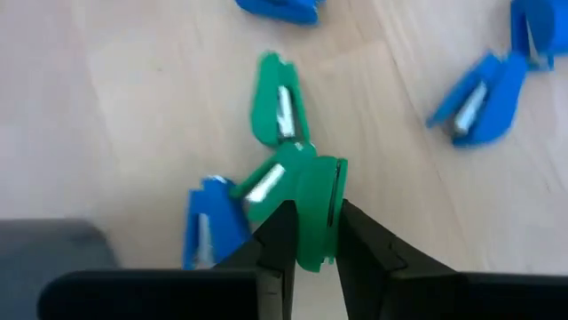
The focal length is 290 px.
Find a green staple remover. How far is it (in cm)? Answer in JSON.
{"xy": [312, 209], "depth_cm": 9.6}
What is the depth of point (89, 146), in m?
0.140
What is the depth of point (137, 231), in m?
0.136
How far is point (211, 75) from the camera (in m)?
0.139
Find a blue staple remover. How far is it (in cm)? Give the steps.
Position in the image: (213, 228)
Opposite edges: (186, 221), (248, 227)
Apparent size = √((248 - 186)² + (227 - 221)²) = 62 px
True size ≈ 2.7 cm
Distance = focal length × true size / apparent size = 290 × 2.7 / 62 = 12.6 cm
